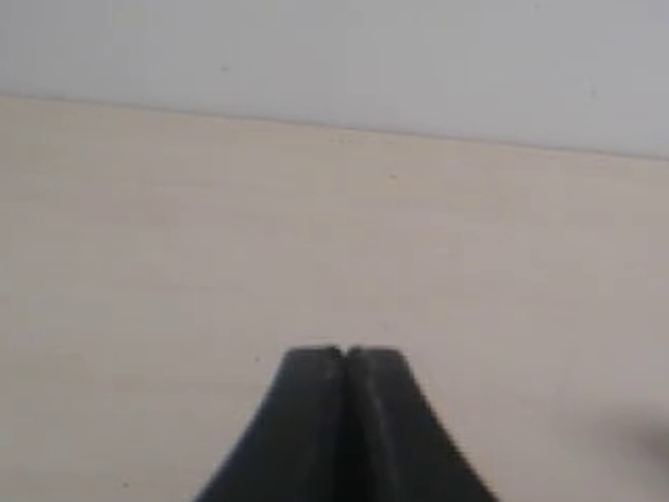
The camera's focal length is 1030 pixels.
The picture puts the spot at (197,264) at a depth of 54.4 centimetres.
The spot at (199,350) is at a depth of 48.1 centimetres.
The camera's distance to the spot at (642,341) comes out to 52.7 centimetres.
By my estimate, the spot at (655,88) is 71.7 centimetres from the camera.
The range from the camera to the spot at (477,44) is 69.4 centimetres.
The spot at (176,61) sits 69.7 centimetres from the camera.
